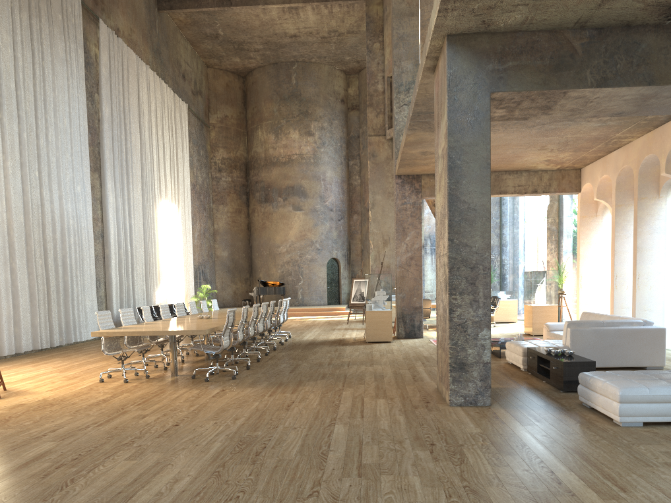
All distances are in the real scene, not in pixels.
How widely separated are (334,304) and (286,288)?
248cm

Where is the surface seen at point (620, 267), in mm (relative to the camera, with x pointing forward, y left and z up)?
(11702, -5724, -337)

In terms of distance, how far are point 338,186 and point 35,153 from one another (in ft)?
55.7

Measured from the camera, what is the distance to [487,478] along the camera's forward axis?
3.74 m

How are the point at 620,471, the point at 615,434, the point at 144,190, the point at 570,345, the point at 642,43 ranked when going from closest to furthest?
the point at 620,471
the point at 615,434
the point at 642,43
the point at 570,345
the point at 144,190

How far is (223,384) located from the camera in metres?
7.77

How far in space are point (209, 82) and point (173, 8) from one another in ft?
21.4

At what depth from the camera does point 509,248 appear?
4479cm

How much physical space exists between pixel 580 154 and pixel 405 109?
13.3 ft

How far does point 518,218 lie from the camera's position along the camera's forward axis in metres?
28.7

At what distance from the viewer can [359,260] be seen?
2927cm

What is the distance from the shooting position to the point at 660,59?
6138mm

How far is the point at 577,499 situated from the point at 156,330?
599 cm

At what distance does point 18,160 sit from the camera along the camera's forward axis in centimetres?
1228

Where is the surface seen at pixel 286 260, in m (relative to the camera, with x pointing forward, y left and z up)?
(27.54, 2.30, -0.45)

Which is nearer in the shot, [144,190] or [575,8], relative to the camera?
[575,8]

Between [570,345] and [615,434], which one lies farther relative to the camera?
[570,345]

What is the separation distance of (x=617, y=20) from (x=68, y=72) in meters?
12.8

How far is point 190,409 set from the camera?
6.22 meters

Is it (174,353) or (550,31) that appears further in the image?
(174,353)

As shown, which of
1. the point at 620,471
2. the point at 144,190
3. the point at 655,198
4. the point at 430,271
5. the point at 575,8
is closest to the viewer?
the point at 620,471

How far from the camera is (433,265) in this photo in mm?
27233

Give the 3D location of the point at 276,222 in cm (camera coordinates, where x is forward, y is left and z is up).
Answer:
(2777, 277, 133)
